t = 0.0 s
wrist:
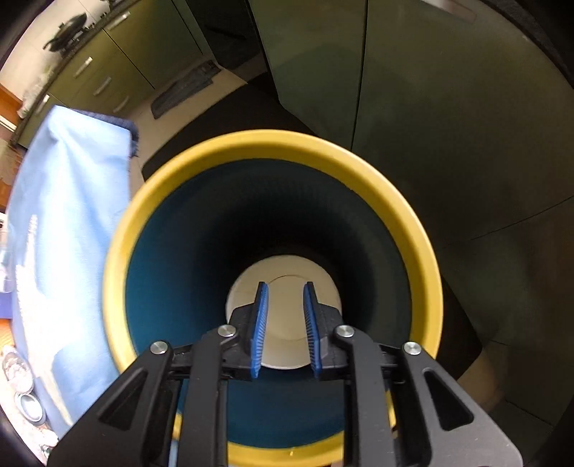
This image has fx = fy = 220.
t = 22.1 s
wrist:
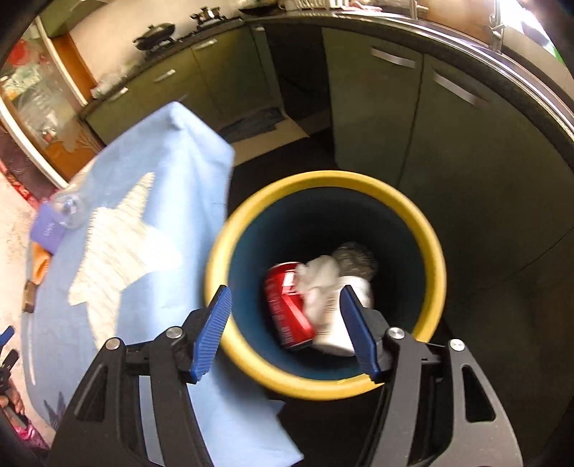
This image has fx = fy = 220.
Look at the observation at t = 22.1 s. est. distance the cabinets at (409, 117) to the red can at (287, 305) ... 0.485 metres
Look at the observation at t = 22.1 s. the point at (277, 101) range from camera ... 1.353 metres
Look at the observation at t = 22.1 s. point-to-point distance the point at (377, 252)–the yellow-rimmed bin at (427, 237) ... 0.088 metres
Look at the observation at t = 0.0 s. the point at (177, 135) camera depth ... 0.978 metres
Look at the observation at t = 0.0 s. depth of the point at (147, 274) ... 0.152 metres
